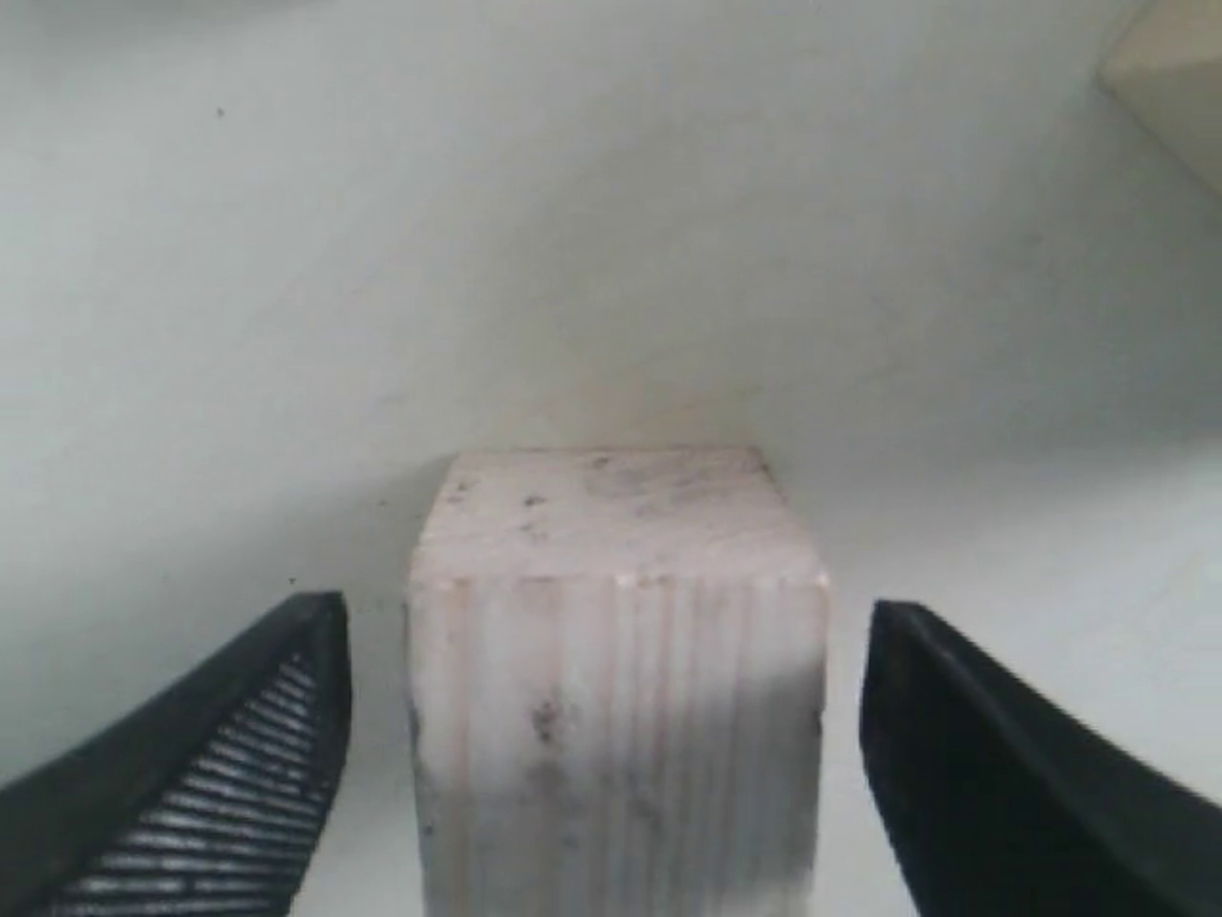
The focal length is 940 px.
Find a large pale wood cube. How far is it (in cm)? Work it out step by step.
Position in the image: (617, 610)
Endpoints: (411, 682), (823, 682)
Size in pixels = 823 - 411 = 412 px
Actual size ≈ 4.7 cm
Distance from the camera = focal length × actual size / size in pixels = 940 × 4.7 / 412 = 10.7 cm
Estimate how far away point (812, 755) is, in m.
0.110
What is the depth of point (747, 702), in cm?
10.8
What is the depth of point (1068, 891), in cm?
7.3
